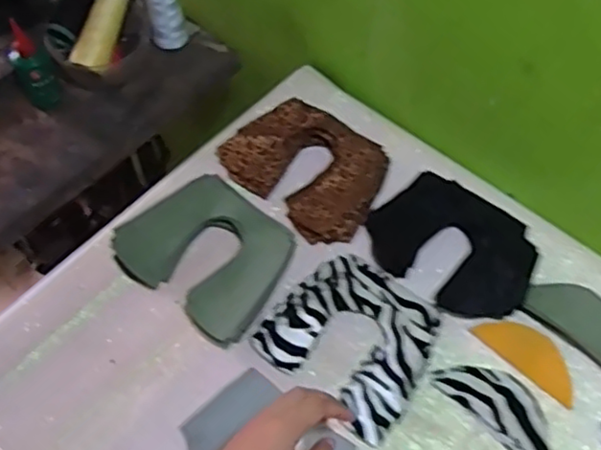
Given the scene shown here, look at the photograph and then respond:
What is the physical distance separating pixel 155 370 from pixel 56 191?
252mm

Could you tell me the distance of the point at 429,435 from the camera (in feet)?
1.929

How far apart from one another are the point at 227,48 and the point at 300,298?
0.381 meters

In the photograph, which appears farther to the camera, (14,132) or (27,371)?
(14,132)

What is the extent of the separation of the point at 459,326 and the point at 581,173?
19.5 centimetres

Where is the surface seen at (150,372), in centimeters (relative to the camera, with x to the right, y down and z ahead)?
(-14.5, 14.3, 62.8)

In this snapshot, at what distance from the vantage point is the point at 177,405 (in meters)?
0.609

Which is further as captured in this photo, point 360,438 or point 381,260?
point 381,260

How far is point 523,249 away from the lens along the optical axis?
0.667 m

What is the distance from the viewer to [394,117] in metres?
0.785

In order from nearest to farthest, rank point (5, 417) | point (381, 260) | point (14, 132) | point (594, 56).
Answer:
point (594, 56), point (5, 417), point (381, 260), point (14, 132)

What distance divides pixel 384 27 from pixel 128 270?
377mm

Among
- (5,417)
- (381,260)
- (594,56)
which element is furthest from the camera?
(381,260)

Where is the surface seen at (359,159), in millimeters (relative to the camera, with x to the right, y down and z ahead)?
(66, -73, 722)

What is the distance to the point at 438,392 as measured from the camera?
0.606 meters

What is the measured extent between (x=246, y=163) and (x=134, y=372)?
0.826 ft

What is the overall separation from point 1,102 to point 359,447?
575mm

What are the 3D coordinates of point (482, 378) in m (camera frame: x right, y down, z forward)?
(0.173, 0.146, 0.612)

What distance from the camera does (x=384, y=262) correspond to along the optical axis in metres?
0.693

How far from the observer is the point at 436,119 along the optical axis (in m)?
0.740

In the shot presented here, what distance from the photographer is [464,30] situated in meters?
0.635

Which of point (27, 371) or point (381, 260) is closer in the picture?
point (27, 371)

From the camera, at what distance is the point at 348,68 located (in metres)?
0.790
